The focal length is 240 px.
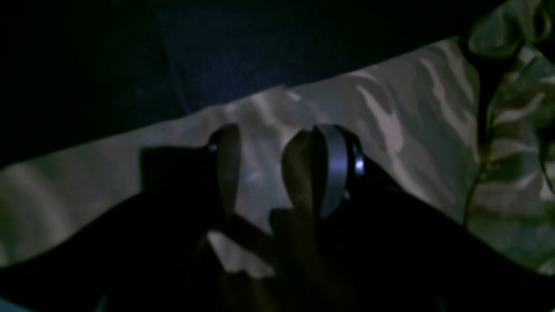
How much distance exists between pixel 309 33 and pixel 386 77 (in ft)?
0.199

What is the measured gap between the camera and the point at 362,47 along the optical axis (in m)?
0.164

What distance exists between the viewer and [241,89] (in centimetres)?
14.5

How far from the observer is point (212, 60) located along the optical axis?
146mm

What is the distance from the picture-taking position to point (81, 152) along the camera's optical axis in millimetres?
125

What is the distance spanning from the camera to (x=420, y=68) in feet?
0.559

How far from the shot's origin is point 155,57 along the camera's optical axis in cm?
14.1

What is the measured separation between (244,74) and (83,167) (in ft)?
0.336

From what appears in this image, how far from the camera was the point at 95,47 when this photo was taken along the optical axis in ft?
0.447

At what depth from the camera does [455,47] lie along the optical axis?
17.9cm

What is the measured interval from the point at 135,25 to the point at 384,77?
0.163 meters

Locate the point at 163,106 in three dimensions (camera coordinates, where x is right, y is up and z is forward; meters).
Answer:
(-0.070, 0.030, 0.138)

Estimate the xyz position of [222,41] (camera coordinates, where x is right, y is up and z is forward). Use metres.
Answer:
(-0.038, 0.074, 0.149)

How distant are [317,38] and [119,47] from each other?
0.123 meters

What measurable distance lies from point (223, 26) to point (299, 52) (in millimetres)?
52

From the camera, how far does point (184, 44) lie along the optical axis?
14.5 cm

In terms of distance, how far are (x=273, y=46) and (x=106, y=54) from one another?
0.100 m

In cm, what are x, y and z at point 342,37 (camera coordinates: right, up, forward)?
(4.2, 8.4, 16.3)
